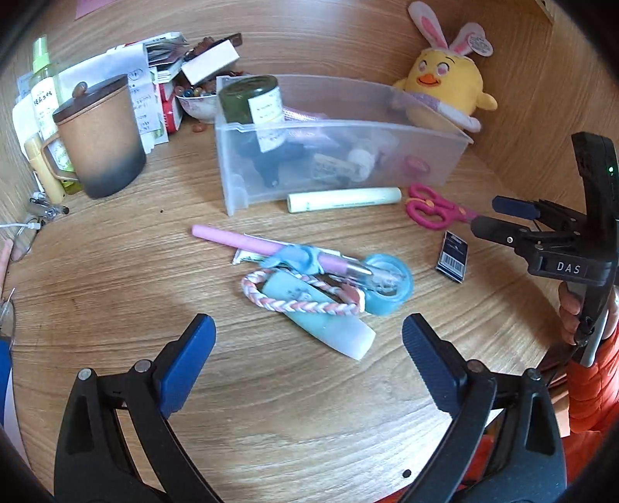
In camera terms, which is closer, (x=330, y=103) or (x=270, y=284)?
(x=270, y=284)

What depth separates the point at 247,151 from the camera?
0.473 feet

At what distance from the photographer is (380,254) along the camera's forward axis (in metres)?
0.156

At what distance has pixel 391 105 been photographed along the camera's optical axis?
0.299 metres

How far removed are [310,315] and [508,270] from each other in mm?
221

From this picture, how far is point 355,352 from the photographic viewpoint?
122mm

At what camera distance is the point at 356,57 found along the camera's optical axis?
31.4 cm

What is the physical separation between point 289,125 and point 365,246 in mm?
105

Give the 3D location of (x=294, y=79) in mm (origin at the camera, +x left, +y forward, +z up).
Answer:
(18, 235, 207)

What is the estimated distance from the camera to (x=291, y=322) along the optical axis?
0.139m

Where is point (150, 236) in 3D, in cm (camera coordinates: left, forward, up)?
(12.9, 16.2, 1.1)

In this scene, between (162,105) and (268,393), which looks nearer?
(268,393)

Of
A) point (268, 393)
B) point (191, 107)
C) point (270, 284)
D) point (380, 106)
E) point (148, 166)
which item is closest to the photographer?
point (268, 393)

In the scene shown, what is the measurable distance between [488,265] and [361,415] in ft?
0.609

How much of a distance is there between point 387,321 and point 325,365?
51 mm

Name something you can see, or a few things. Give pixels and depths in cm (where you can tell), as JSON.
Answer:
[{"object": "pale green tube", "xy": [344, 199], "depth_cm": 19.5}, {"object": "spray bottle", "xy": [44, 85]}, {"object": "brown lidded mug", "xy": [96, 139]}, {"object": "small dark card", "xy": [452, 257], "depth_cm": 17.8}, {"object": "clear plastic bin", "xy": [239, 127]}, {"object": "yellow chick plush", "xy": [445, 85], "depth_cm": 26.4}]

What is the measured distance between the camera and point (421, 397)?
0.378ft

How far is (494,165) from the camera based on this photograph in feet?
1.067
